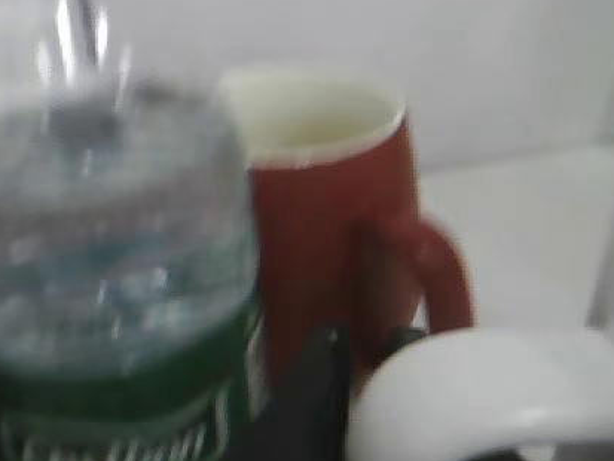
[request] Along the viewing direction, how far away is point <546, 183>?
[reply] Around 35 centimetres.
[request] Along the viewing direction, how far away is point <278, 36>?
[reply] Around 31 centimetres.
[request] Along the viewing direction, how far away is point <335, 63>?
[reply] Around 33 centimetres.
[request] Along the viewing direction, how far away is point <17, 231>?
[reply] Around 13 centimetres.
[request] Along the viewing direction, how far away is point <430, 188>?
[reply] Around 35 centimetres.
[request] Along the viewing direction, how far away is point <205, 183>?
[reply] Around 14 centimetres.
